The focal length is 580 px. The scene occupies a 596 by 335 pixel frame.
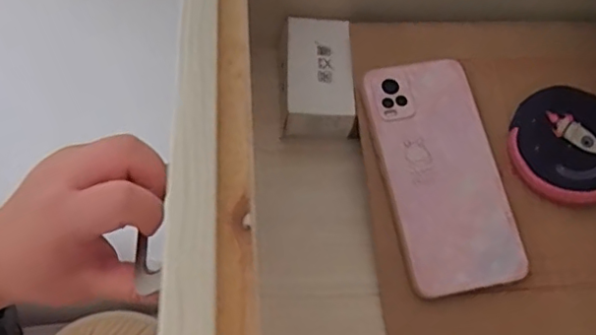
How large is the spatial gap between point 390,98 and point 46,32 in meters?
0.46

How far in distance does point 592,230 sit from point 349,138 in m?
0.17

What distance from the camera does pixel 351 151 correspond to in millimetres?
433

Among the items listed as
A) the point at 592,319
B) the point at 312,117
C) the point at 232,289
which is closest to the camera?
the point at 232,289

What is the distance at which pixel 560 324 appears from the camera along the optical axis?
0.36 meters

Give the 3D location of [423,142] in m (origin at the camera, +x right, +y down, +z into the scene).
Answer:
(0.083, -0.017, 0.385)

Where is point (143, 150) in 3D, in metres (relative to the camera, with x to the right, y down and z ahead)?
(-0.079, -0.009, 0.298)

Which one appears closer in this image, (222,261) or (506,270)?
(222,261)

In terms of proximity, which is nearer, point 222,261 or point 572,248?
point 222,261

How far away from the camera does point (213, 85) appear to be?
272mm

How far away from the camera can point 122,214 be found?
0.28 metres

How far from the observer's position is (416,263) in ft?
1.18

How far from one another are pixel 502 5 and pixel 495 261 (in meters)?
0.22

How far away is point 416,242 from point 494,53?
0.16 m

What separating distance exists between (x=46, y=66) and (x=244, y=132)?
53.6 cm

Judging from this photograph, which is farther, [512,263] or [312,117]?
[312,117]

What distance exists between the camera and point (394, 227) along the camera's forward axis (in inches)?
14.56

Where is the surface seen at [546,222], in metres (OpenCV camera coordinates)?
(0.161, 0.035, 0.380)

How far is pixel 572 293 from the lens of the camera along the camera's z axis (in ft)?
1.20

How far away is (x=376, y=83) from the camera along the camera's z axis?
39.7 cm

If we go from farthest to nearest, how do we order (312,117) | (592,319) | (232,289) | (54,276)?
(312,117), (592,319), (54,276), (232,289)

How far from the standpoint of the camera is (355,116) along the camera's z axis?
0.41 m

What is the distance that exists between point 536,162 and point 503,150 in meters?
0.02
